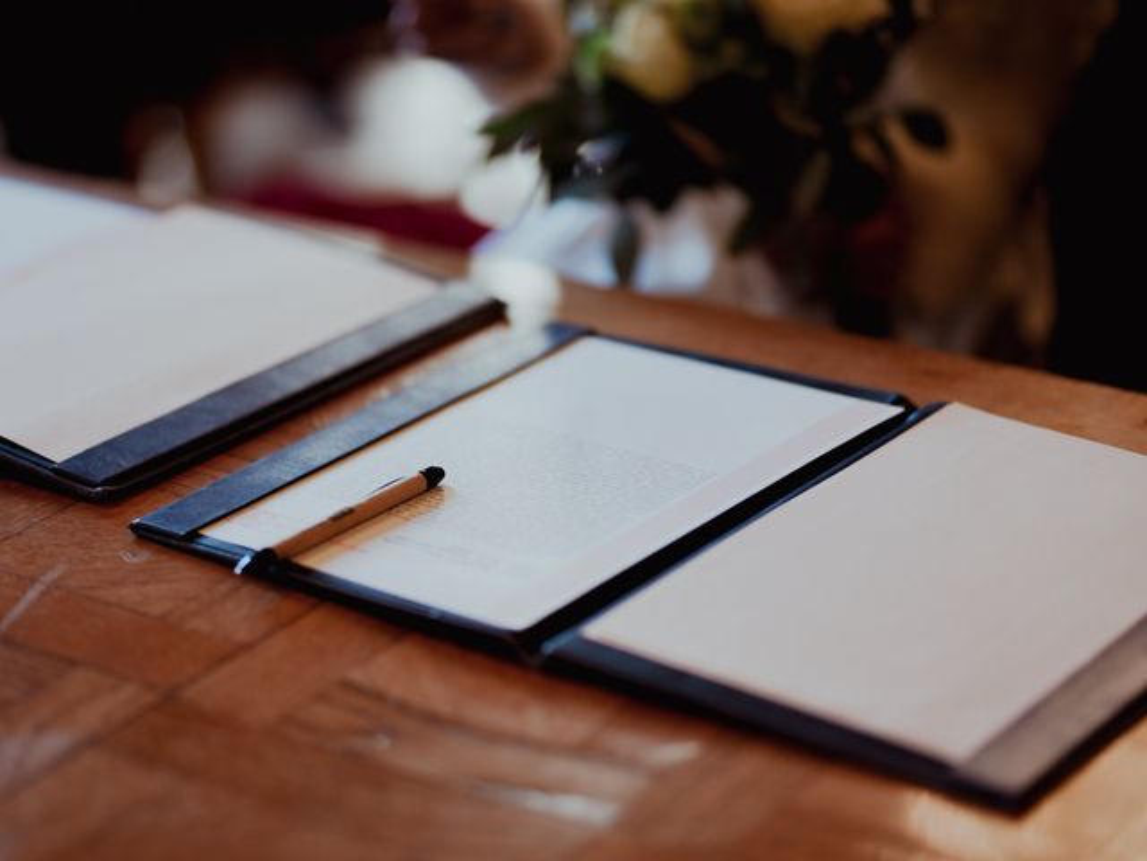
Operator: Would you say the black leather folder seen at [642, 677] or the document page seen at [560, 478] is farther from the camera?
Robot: the document page
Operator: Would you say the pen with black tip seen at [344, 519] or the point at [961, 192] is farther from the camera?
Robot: the point at [961, 192]
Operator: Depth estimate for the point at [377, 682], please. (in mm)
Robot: about 1058mm
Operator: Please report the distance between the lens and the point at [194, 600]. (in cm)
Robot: about 112.4cm
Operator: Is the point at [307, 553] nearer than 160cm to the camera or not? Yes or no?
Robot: yes
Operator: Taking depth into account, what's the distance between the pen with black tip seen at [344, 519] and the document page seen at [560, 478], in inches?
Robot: about 4.2in
